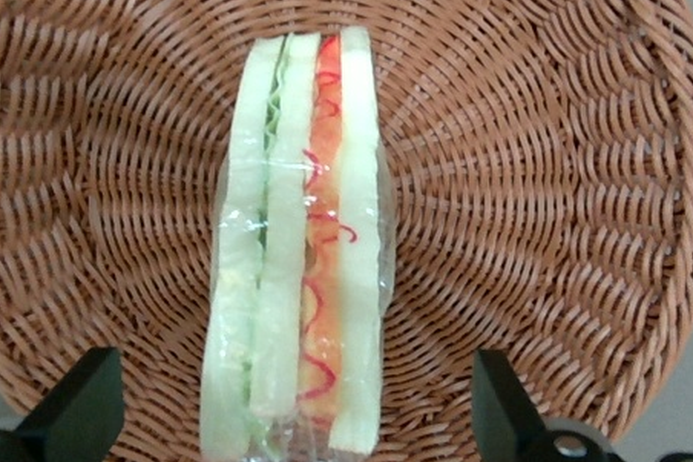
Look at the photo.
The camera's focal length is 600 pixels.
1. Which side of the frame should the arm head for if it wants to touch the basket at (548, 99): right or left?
right
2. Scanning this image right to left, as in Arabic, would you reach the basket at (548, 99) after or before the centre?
before
